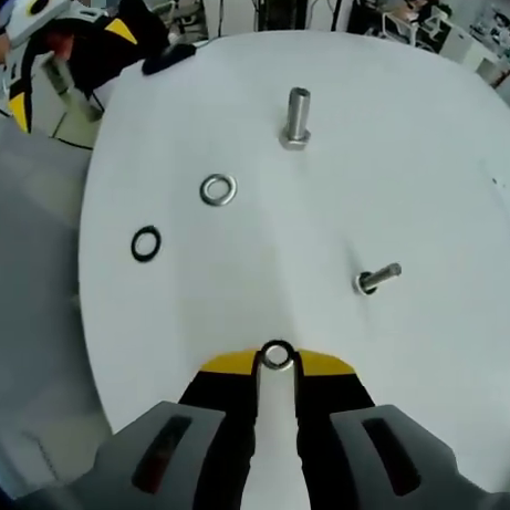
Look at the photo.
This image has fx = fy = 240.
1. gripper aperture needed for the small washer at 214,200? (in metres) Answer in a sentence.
It's about 0.035 m across.
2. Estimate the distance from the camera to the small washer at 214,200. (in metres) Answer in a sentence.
That's 0.210 m.
